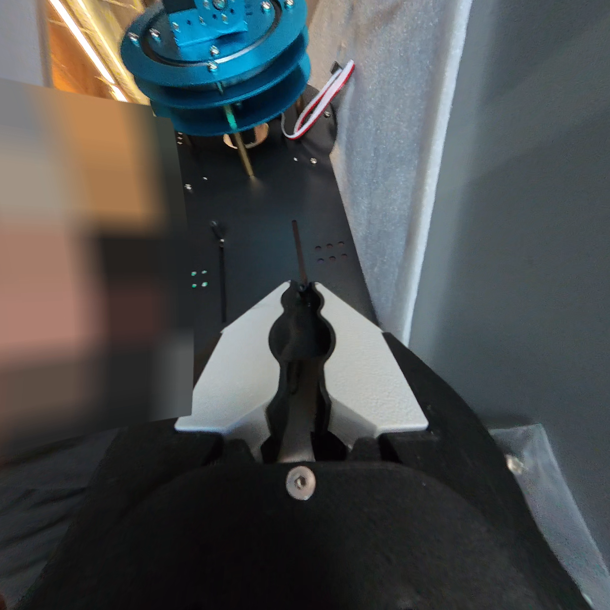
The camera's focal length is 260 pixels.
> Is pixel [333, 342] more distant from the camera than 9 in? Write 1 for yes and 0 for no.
0
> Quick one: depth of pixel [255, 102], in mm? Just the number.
170
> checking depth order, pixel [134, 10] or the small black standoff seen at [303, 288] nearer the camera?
small black standoff seen at [303, 288]
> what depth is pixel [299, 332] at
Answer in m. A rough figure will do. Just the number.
0.15
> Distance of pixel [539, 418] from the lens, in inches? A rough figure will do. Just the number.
3
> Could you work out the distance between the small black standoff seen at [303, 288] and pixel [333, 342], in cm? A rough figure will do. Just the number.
7
